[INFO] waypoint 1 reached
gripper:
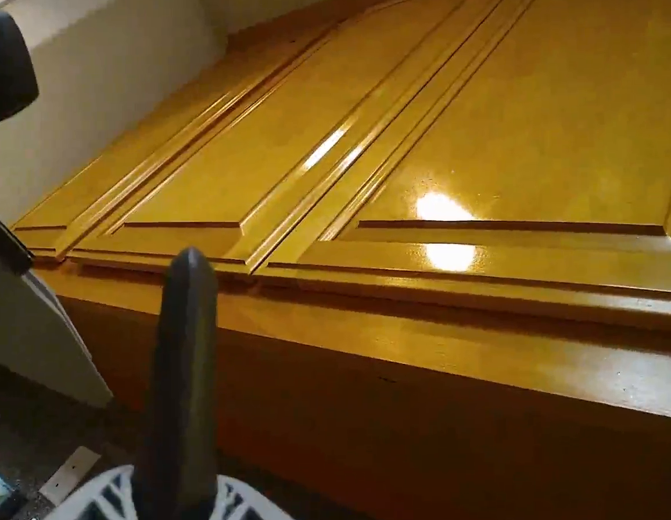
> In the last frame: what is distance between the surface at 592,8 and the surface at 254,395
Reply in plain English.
Estimated: 67.6 centimetres.
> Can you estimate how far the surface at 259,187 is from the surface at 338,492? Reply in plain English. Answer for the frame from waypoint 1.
I'd say 38.2 centimetres.
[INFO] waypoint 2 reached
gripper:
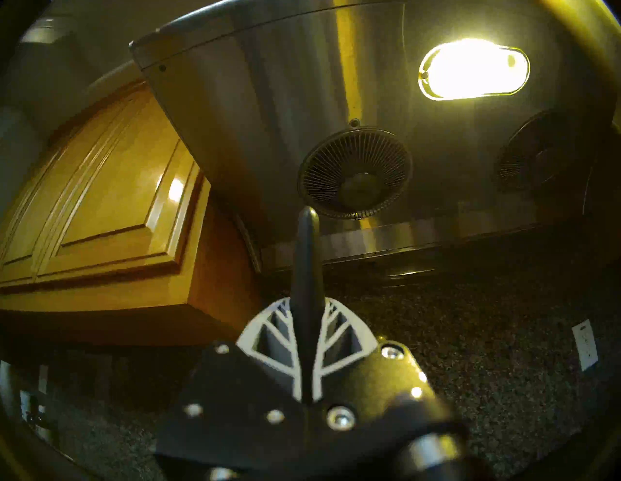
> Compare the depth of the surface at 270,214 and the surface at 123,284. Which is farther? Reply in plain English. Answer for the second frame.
The more distant is the surface at 270,214.
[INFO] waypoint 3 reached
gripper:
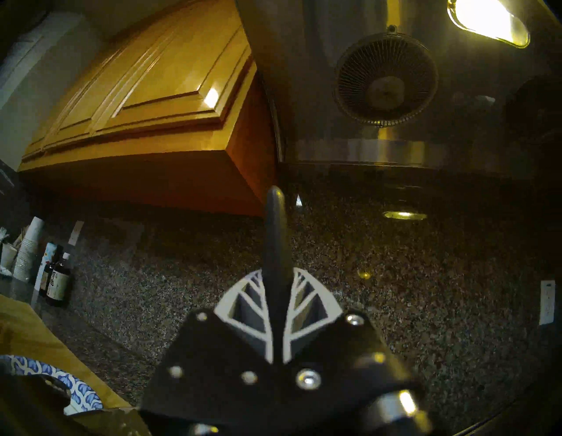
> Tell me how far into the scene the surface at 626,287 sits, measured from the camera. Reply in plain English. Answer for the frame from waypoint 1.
37.9 centimetres or so.
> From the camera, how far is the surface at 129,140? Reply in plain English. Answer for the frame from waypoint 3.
I'd say 44.4 centimetres.
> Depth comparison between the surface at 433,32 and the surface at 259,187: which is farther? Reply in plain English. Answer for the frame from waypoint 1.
I think the surface at 433,32.
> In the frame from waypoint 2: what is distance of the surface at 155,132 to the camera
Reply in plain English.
It's 55.9 centimetres away.
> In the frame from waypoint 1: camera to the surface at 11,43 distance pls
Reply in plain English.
20.2 centimetres, roughly.
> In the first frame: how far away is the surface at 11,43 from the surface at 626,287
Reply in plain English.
Straight line: 36.7 centimetres.
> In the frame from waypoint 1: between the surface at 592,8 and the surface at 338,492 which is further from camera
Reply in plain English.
Looks like the surface at 592,8.
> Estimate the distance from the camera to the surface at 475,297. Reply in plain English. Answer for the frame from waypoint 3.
I'd estimate 38.5 centimetres.
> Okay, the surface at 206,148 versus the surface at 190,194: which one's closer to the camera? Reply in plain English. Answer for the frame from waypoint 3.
I'd say the surface at 206,148.
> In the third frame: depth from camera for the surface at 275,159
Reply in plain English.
I'd estimate 59.1 centimetres.
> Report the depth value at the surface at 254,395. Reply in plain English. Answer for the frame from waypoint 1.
Somewhere near 60.3 centimetres.
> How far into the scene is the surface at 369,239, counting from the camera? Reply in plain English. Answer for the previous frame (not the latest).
It's roughly 54.1 centimetres from the lens.
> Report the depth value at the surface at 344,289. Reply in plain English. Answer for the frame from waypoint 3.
That's 46.9 centimetres.
